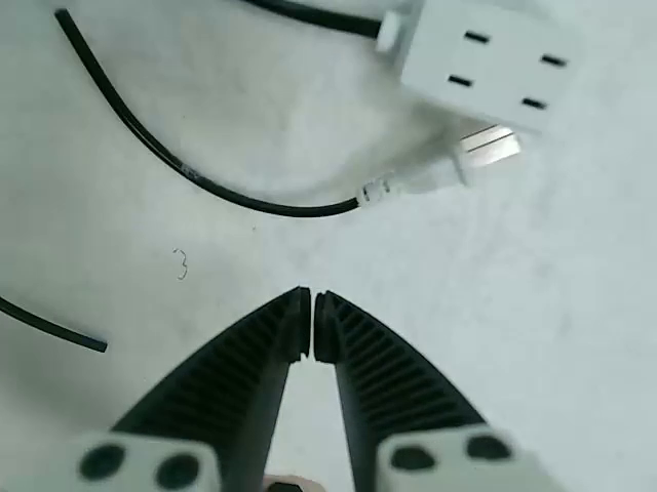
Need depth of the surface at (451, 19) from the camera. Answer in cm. 13.1 cm
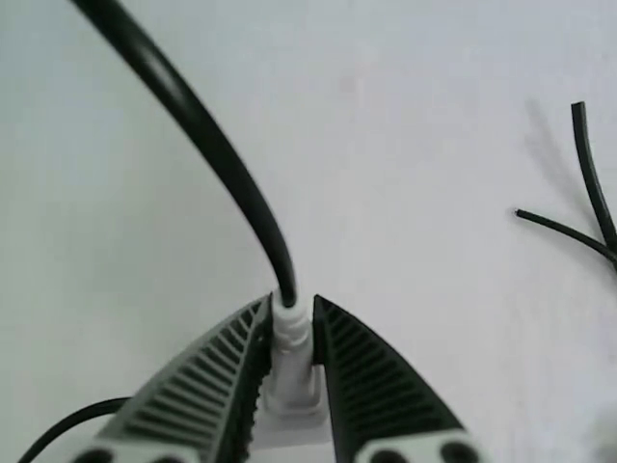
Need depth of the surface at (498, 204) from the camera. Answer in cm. 19.8 cm
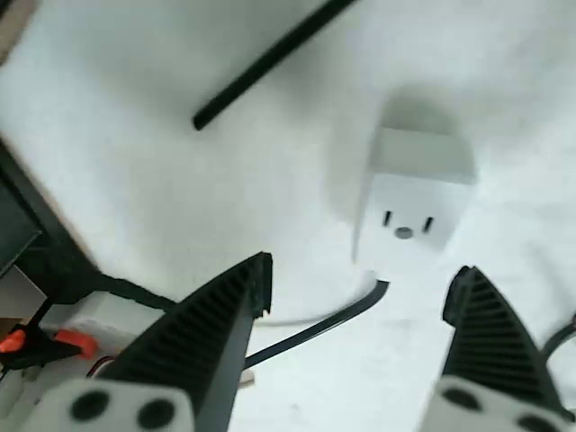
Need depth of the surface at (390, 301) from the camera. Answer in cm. 19.5 cm
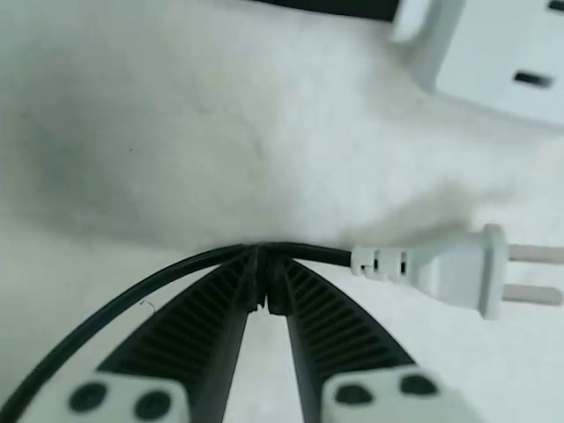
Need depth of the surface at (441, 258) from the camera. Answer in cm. 12.6 cm
